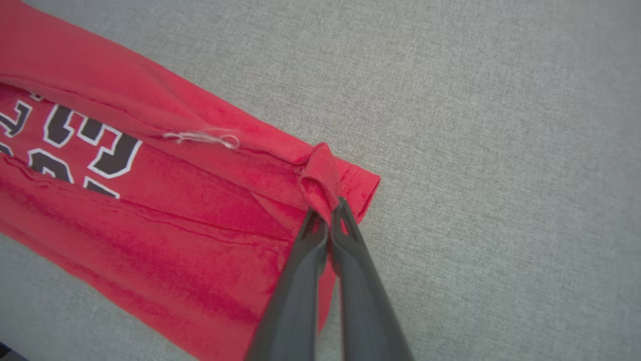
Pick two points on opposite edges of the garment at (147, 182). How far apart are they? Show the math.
Physical span ≈ 14.3 cm
Opposite edges: (96, 289), (194, 85)
Apparent span = sqrt((194 - 96)^2 + (289 - 85)^2) = 226 px
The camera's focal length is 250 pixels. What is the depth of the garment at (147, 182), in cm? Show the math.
Depth = focal length * physical span / apparent span = 250 * 14.3 / 226 = 15.8 cm
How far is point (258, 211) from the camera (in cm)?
15.0
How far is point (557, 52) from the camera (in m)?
0.174
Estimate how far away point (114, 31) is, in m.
0.183
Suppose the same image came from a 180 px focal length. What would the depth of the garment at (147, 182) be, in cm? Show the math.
Depth = focal length * physical span / apparent span = 180 * 14.3 / 226 = 11.4 cm
